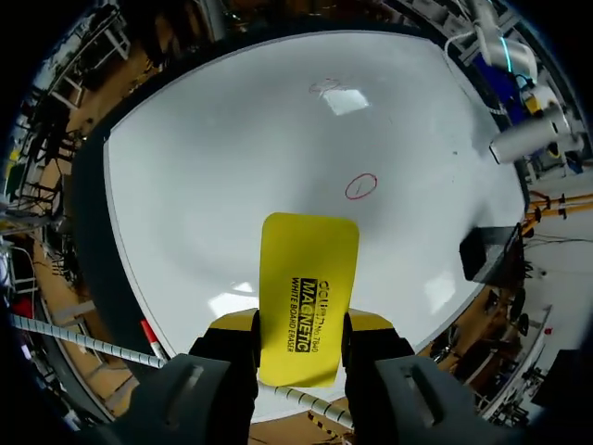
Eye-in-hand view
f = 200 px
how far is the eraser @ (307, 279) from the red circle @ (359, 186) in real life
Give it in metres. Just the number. 0.168
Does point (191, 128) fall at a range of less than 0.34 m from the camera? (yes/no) yes
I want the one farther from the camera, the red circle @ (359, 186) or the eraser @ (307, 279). red circle
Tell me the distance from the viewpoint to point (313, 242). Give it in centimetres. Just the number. 9.8
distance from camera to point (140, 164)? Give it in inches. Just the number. 8.1
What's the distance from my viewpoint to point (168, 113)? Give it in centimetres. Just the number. 21.3
